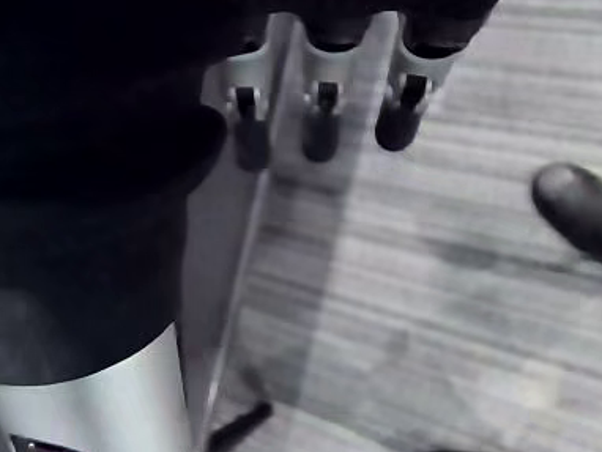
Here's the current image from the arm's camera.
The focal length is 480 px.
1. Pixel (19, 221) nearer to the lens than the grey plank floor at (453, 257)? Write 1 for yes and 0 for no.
1
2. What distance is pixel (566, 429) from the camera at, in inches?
approximately 21 inches
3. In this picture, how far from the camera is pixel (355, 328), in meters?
approximately 0.62 meters
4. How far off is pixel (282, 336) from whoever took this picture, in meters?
approximately 0.66 meters
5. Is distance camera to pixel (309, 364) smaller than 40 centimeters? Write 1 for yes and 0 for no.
0
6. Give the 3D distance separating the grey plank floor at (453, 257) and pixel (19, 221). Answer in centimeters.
approximately 55 centimeters
